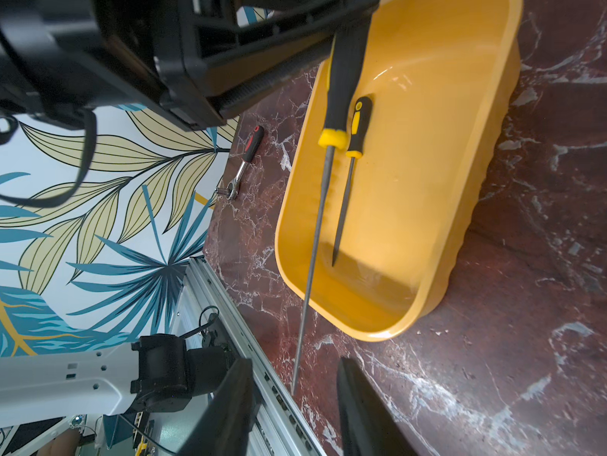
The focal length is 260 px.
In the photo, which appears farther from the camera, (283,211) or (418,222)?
(283,211)

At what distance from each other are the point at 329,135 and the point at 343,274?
0.618 feet

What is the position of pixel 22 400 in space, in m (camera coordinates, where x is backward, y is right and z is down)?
(-0.238, -0.274, 0.157)

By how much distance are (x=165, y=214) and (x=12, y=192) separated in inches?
9.82

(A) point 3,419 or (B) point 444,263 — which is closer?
(B) point 444,263

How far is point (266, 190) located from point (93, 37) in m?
0.365

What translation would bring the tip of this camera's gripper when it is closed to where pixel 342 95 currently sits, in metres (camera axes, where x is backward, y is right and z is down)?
(-0.013, 0.020, -0.102)

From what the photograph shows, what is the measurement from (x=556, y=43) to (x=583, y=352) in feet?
0.606

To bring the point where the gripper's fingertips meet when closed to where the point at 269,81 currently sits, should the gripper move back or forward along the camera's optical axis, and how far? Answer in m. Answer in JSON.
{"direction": "forward", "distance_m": 0.024}

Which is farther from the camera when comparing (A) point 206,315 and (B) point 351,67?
(A) point 206,315

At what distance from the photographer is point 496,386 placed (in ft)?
0.586

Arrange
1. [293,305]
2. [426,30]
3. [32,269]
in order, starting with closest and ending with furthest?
[426,30]
[293,305]
[32,269]

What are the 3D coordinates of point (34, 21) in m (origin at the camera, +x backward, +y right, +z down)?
(-0.078, -0.087, -0.062)

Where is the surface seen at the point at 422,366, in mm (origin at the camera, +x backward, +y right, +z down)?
(-214, 96, 105)

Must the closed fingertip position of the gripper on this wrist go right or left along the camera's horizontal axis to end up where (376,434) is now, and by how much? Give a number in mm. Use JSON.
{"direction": "right", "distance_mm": 21}

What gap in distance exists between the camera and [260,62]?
0.306ft

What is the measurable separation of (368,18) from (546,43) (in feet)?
0.547

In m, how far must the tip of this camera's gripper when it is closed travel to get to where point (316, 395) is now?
0.232

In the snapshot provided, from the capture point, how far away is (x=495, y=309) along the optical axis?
0.184 metres

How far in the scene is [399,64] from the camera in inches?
10.21

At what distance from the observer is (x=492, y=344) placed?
18.3 cm

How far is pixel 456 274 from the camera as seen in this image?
0.204m

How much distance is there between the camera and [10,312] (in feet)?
1.572

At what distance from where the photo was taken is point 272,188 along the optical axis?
1.364 ft

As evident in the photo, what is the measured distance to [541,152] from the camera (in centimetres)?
17.7

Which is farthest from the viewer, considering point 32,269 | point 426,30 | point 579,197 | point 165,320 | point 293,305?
point 165,320

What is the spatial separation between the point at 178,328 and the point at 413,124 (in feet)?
2.185
